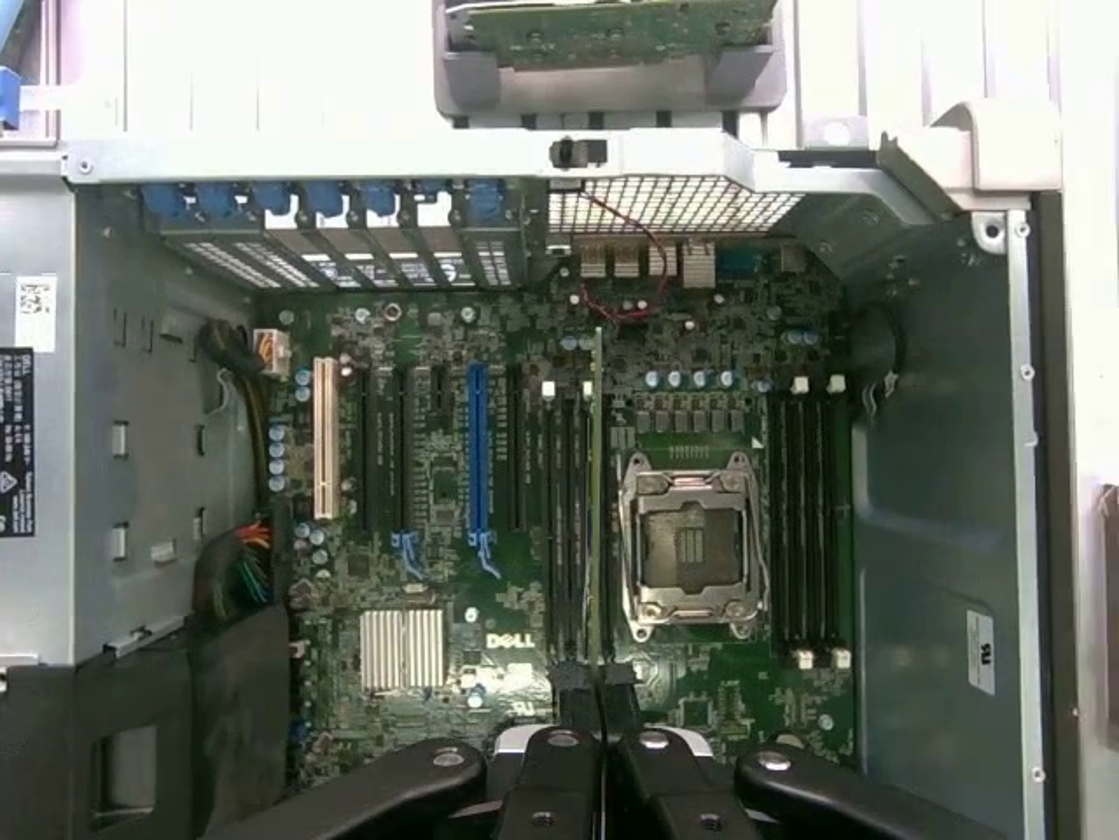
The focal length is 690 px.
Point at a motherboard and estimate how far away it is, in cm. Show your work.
Position in the image: (534, 482)
Edge pixels: (294, 531), (849, 499)
Apparent size = sqrt((849 - 294)^2 + (531 - 499)^2) = 556 px
Physical size: about 30.6 cm
Distance from the camera = focal length * physical size / apparent size = 690 * 30.6 / 556 = 38.0 cm
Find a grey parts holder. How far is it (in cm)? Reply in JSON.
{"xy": [736, 79], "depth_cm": 39.1}
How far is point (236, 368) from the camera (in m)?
0.324
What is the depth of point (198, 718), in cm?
26.4
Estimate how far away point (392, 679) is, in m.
0.369
